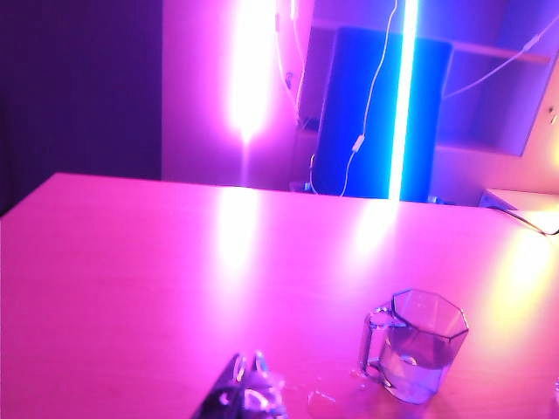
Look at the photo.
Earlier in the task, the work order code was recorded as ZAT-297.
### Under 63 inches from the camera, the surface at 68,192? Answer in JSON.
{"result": true}

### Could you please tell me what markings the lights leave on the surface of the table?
Bright, glossy streaks of reflection

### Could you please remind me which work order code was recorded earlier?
The recorded work order code was ZAT-297.

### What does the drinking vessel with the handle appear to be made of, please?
It appears to be made of clear glass.

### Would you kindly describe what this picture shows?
A clear mug with some liquid in it stands on a table bathed in pink and purple light, with glowing light tubes behind the table and part of a dark gripper at the bottom edge.

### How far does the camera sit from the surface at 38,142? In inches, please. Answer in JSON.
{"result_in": 63.6}

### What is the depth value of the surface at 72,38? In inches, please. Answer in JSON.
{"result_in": 58.8}

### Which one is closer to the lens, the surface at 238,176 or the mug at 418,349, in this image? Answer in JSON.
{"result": "mug at 418,349"}

